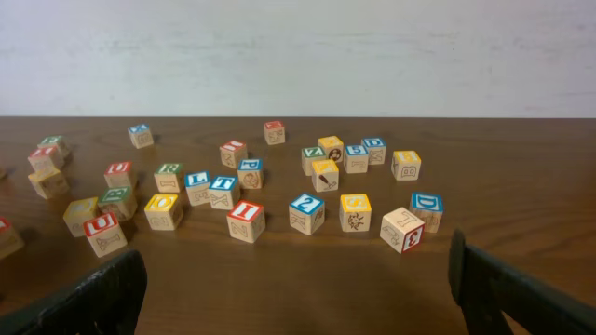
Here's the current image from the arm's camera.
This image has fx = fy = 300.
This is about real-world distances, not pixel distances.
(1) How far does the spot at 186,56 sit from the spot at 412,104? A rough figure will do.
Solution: 45 cm
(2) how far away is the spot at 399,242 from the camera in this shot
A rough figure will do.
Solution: 30 cm
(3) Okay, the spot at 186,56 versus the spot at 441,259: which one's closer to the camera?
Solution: the spot at 441,259
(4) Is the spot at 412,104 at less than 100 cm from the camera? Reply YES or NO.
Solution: YES
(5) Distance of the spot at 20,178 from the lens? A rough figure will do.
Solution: 46 cm
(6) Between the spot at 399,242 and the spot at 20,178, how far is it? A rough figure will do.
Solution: 55 cm
